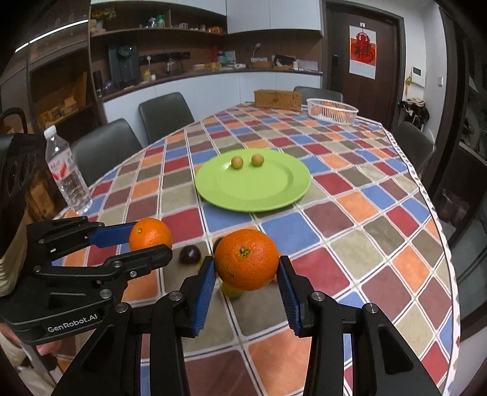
How wide must the gripper open to fit around the large orange seen at (246, 256)? Give it in cm. Number only. 3.9
Which is farther out, the wicker box seen at (266, 98) or the large orange seen at (246, 256)? wicker box
Could you estimate how far the green plate seen at (271, 186) is from the camera? Give it in cm. Number only. 34.8
